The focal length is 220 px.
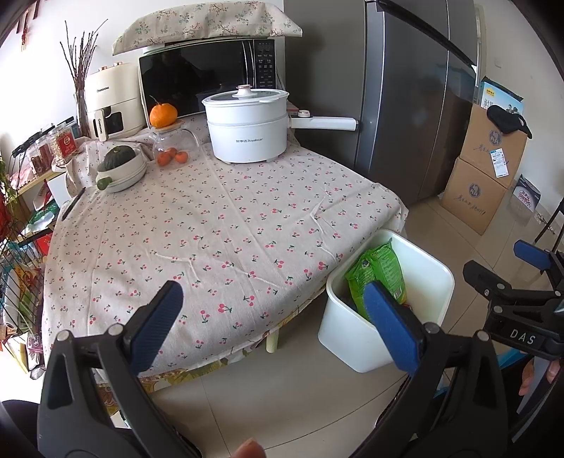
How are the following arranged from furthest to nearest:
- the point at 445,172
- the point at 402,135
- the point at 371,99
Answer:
the point at 445,172 → the point at 402,135 → the point at 371,99

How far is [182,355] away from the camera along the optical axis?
22.4cm

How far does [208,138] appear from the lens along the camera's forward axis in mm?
697

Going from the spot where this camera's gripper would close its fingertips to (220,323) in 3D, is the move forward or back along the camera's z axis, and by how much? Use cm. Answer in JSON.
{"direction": "forward", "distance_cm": 11.8}

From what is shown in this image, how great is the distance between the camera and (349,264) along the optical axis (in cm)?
37.9

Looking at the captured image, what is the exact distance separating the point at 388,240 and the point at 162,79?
2.483 feet

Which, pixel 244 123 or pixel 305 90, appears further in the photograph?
pixel 305 90

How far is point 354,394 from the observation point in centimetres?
37.3

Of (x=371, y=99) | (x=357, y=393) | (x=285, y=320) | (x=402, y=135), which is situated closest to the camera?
(x=285, y=320)

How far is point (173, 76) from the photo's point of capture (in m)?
0.50

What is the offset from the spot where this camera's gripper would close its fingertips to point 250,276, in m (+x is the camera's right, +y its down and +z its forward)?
(-0.031, 0.042, 0.167)

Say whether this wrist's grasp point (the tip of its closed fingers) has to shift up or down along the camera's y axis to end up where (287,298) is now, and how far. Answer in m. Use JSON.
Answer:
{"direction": "down", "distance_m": 0.069}

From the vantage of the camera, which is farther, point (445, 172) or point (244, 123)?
point (445, 172)

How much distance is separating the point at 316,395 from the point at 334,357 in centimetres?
11.4

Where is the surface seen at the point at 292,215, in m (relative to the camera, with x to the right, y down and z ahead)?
(0.036, -0.012, 0.391)

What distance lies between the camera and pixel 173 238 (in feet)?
1.17

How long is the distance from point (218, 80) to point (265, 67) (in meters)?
0.16

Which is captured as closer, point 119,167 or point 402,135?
point 119,167

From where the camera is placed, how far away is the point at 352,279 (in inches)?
15.35

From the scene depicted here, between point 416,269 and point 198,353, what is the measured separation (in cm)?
44.8

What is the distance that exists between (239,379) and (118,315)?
0.34 metres

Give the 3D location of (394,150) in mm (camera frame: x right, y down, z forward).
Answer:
(397, -233, 601)

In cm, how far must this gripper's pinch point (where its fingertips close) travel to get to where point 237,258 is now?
20.4

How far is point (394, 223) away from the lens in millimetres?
422

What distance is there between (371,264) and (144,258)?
428 mm

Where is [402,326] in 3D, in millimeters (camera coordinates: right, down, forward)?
(51, 41, 67)

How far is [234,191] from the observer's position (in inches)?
18.35
